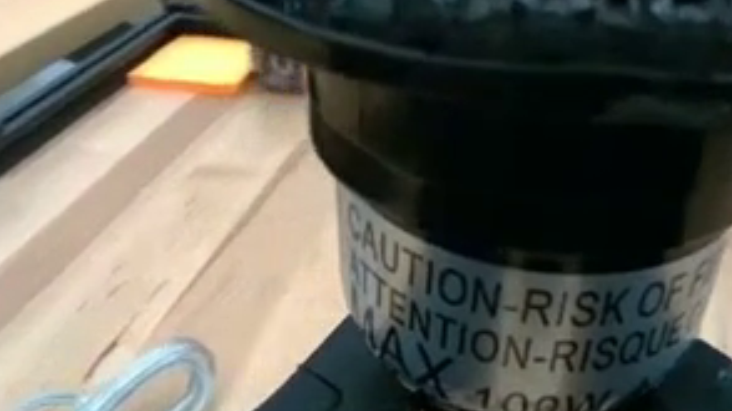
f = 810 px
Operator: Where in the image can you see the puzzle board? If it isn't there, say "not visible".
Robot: not visible
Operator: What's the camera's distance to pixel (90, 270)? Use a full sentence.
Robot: Pixel (90, 270) is at a depth of 13 in.
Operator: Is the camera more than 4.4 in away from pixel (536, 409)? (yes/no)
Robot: No
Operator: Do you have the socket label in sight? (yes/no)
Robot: Yes
